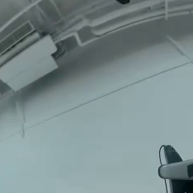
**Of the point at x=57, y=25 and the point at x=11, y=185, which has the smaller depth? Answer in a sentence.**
The point at x=11, y=185 is in front.

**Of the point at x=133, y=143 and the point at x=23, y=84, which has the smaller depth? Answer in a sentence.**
The point at x=133, y=143 is in front.

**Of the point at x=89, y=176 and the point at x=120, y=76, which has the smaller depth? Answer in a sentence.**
The point at x=89, y=176 is in front.

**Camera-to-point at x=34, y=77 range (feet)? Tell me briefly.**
6.0 feet.

